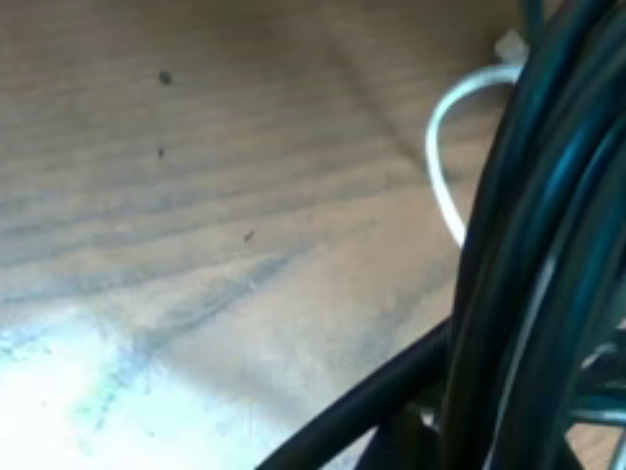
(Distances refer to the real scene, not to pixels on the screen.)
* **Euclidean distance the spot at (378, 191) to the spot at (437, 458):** 8.2 inches
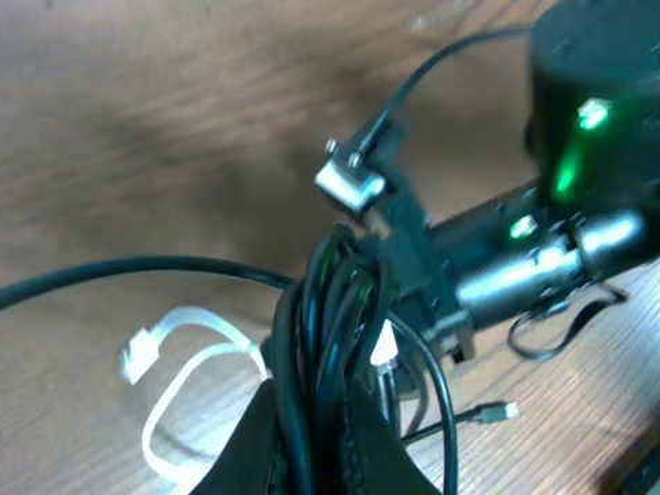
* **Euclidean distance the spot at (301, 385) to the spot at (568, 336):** 15.0 inches
